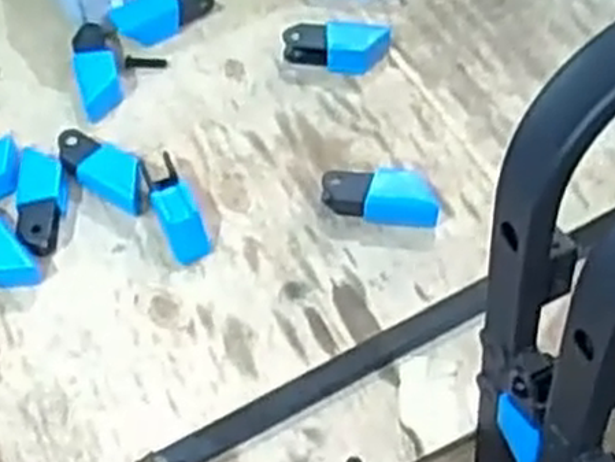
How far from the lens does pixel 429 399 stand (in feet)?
2.219

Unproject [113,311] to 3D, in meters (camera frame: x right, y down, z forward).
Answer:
(-0.143, 0.059, 0.715)

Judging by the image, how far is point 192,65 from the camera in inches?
33.24

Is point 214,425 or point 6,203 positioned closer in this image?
point 214,425

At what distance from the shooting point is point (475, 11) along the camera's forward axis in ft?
2.901

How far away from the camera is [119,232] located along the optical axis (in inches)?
29.53

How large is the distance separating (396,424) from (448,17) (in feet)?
1.274

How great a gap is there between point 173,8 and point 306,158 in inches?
7.15

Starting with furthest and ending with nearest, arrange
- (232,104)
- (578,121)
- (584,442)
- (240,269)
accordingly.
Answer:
(232,104) → (240,269) → (584,442) → (578,121)

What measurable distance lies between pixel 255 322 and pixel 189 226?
3.45 inches

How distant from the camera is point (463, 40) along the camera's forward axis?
0.861 meters

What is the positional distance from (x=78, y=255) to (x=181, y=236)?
8.3 centimetres

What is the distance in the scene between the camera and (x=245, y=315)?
71.1 centimetres

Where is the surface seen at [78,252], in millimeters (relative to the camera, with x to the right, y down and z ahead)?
(-175, 17, 742)

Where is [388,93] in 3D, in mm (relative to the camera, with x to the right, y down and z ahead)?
(67, -114, 833)

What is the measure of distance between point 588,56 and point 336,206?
1.109 ft

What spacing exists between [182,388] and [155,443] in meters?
0.044

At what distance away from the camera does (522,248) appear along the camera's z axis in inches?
19.05

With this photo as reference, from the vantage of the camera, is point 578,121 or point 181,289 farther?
point 181,289

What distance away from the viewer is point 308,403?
67.5cm

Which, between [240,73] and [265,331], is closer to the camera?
[265,331]

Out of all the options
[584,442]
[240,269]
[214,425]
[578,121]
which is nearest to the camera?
[578,121]

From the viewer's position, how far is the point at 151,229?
2.463ft
